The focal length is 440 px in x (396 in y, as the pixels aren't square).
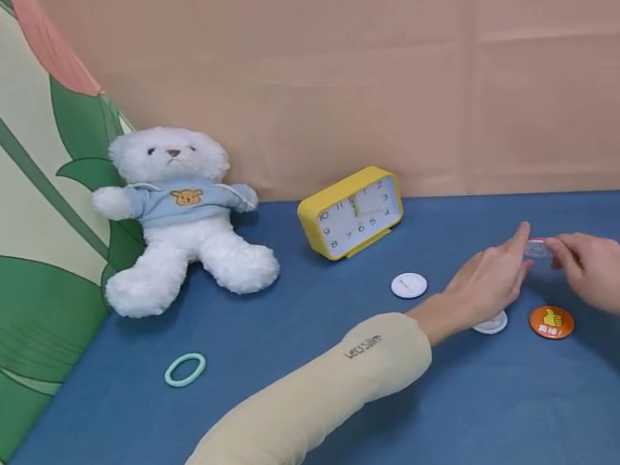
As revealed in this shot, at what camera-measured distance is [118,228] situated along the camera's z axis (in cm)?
69.1

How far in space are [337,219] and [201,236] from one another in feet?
0.635

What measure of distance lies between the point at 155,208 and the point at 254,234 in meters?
0.149

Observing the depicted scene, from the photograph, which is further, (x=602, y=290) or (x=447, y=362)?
(x=447, y=362)

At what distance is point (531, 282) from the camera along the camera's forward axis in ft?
1.697

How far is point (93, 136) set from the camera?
68.5 cm

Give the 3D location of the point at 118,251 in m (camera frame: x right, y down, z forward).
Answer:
(-0.255, 0.030, 0.668)

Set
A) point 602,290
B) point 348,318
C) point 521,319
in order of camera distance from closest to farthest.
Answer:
point 602,290 < point 521,319 < point 348,318

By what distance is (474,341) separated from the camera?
1.595 ft

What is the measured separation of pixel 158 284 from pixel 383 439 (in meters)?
0.332

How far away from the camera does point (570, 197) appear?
67.4 cm

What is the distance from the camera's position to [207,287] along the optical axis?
25.91 inches

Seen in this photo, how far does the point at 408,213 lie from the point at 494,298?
29.0 centimetres

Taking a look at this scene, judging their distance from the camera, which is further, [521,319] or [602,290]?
[521,319]

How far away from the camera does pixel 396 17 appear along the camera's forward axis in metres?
0.519

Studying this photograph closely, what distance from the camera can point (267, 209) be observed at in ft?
2.573

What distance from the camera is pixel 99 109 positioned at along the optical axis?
71.1 cm

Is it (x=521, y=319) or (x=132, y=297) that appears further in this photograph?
(x=132, y=297)

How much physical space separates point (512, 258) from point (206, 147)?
1.556 ft

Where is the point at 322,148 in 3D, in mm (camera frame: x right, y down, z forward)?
(21, -142, 688)

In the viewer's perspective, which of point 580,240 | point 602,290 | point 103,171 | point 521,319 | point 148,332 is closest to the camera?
point 602,290

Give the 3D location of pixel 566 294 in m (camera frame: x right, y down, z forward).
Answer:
(0.314, 0.085, 0.492)

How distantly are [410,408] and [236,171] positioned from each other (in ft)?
1.620
